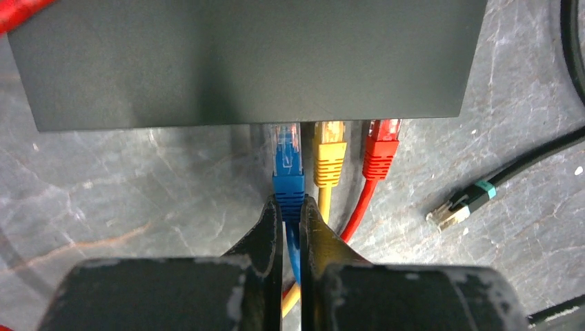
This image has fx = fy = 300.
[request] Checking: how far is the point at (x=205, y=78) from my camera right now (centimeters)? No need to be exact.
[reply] 9 centimeters.
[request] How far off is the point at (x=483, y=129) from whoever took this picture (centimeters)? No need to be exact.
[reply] 17 centimeters.
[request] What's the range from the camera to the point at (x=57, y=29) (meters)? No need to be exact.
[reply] 0.08 meters.
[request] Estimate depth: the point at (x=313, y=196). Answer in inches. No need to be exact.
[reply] 6 inches.
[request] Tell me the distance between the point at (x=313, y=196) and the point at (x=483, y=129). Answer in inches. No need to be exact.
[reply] 4 inches.
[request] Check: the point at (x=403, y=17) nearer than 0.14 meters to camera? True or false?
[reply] True.
